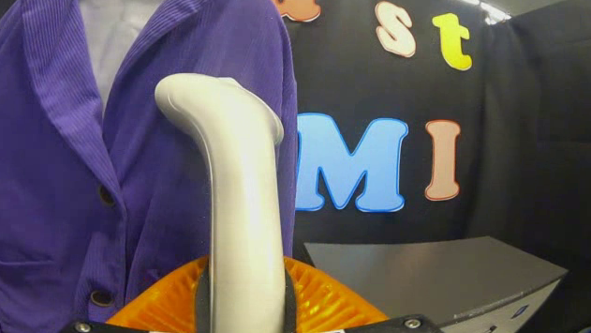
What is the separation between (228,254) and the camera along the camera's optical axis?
0.109 meters

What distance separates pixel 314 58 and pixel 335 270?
620mm

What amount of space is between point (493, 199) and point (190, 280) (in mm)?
1149

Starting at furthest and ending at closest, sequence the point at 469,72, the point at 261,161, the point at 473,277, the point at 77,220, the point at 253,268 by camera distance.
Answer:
1. the point at 469,72
2. the point at 473,277
3. the point at 77,220
4. the point at 261,161
5. the point at 253,268

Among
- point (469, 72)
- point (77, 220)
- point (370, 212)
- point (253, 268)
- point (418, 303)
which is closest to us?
point (253, 268)

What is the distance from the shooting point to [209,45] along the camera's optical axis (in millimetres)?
236

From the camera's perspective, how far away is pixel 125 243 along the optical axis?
0.218m

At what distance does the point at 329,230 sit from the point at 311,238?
54 millimetres

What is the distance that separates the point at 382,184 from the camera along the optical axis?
0.845m

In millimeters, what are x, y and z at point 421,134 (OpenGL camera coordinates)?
(398, 101, -907)

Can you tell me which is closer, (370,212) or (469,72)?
(370,212)

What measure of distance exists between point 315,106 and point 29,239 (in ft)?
2.345

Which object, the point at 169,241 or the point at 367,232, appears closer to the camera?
the point at 169,241

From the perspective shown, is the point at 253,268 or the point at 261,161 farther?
the point at 261,161

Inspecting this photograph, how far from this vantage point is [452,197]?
0.957m

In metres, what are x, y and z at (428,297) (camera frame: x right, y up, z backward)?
(0.210, -0.235, -0.400)

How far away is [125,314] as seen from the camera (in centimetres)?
7.9

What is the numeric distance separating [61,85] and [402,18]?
1047 mm

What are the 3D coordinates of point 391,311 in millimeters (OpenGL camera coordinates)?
(138, -231, -364)

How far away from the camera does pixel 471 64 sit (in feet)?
3.296

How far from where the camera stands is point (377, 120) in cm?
84.4

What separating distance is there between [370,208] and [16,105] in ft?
2.678

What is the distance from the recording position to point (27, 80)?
0.184 metres
